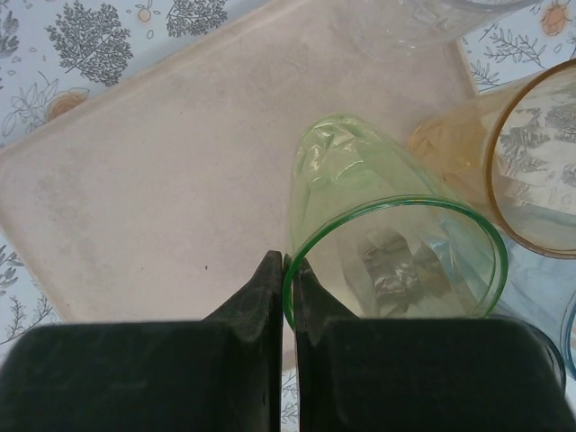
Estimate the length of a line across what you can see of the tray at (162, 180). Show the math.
Actual span ≈ 36.0 cm
Edges: (33, 273), (414, 53)
Span in pixels = √((414 − 33)² + (273 − 53)²) = 440 px
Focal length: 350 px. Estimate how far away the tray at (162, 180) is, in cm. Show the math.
Distance = focal length × actual span / span in pixels = 350 × 36.0 / 440 = 28.6 cm
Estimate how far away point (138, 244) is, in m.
0.295
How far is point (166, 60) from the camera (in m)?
0.265
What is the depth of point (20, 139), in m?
0.278
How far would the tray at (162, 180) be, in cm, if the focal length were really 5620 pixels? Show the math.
Distance = focal length × actual span / span in pixels = 5620 × 36.0 / 440 = 459.8 cm
